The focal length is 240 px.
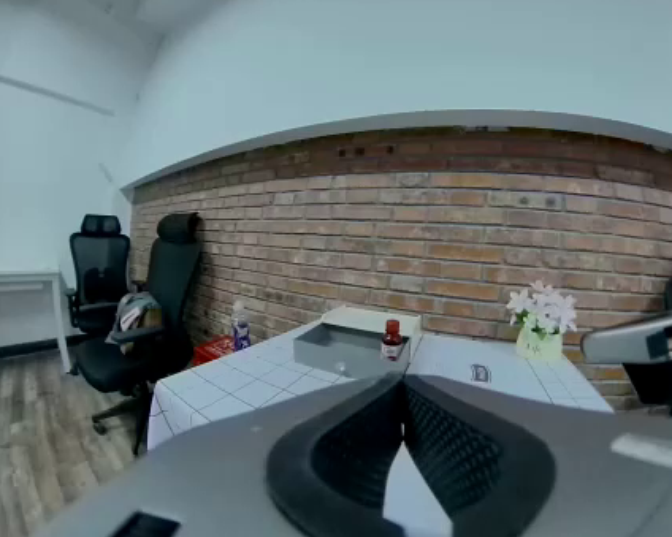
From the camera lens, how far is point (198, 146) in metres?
1.14

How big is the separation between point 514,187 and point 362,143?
1.833 feet

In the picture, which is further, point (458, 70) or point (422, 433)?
point (458, 70)

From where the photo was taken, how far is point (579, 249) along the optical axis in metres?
0.48

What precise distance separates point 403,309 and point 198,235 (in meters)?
1.22

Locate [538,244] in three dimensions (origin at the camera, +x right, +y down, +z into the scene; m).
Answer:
(0.590, -0.067, 0.545)

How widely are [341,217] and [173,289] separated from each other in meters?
0.99

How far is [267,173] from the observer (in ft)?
3.50

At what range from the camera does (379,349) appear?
1.901 feet

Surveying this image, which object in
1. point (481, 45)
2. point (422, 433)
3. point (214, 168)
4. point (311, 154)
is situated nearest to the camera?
point (422, 433)

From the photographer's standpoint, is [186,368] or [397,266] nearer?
[397,266]

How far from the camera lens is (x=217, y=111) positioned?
107.1cm

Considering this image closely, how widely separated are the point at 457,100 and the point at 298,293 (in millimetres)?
877

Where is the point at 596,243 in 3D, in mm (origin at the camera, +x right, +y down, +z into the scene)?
(760, -69, 446)

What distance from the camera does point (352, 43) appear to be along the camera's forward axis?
67.7 cm

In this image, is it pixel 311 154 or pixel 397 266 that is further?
pixel 311 154

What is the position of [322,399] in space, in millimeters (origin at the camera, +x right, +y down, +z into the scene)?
(-7, 50, 87)

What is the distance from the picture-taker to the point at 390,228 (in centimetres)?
78.1

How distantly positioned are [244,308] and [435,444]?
118.7 centimetres

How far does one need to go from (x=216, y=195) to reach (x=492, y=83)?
1.35 metres

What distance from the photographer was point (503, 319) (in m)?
0.61

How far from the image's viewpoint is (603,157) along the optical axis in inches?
15.98

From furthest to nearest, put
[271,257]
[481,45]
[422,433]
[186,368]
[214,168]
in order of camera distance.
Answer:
[214,168], [186,368], [271,257], [481,45], [422,433]
